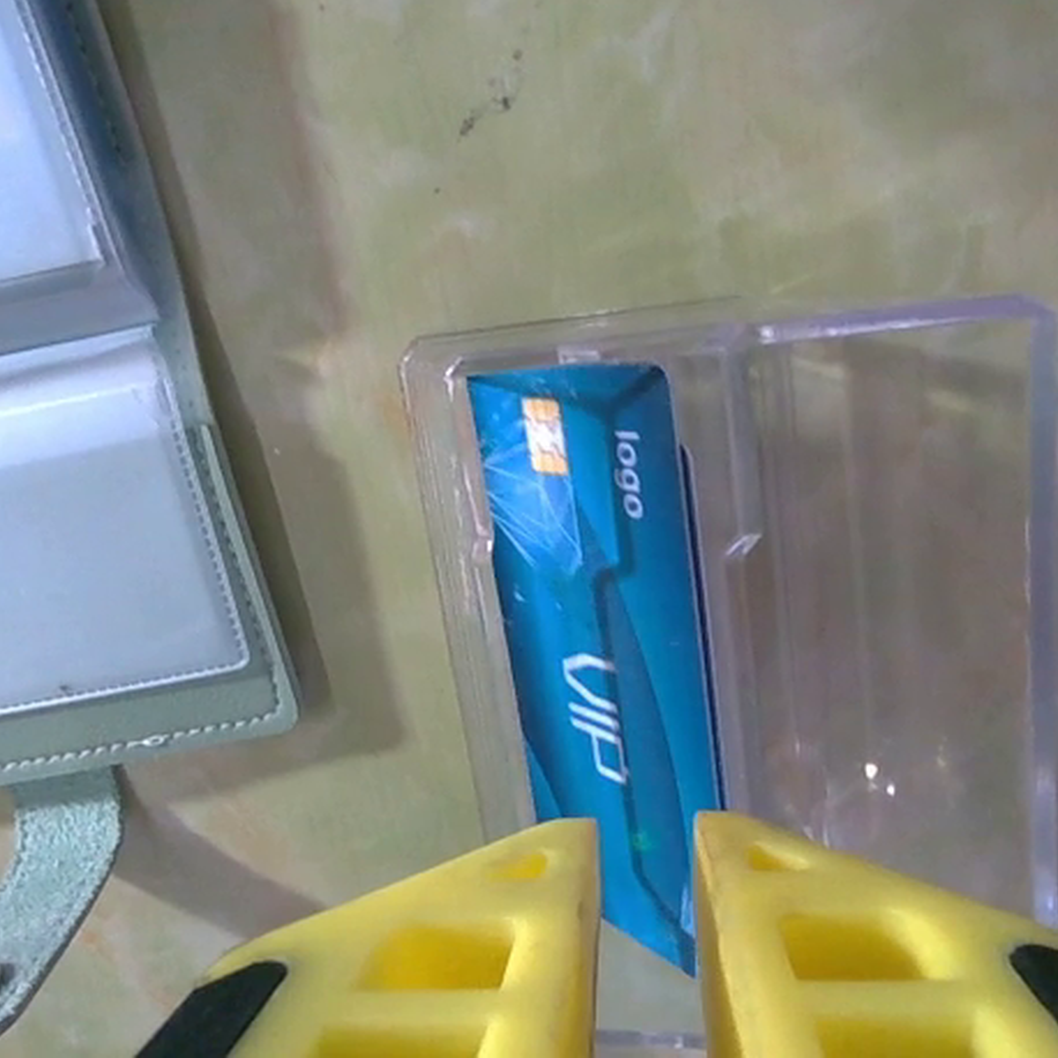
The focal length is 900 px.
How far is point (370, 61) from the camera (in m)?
0.144
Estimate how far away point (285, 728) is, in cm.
16.7
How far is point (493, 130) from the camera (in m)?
0.147
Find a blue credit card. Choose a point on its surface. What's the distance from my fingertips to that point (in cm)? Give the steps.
Where the fingertips would meet: at (647, 857), depth ≈ 9.3 cm
Blue credit card: at (580, 620), depth ≈ 13.3 cm
Ahead = object depth − fingertip depth = 13.3 − 9.3 = 4.0 cm
Right of the fingertips ≈ -0.9 cm
Down from the fingertips ≈ -1.9 cm
Distance = √(ahead² + right² + down²) = √(4.0² + (-0.9)² + (-1.9)²) = 4.5 cm
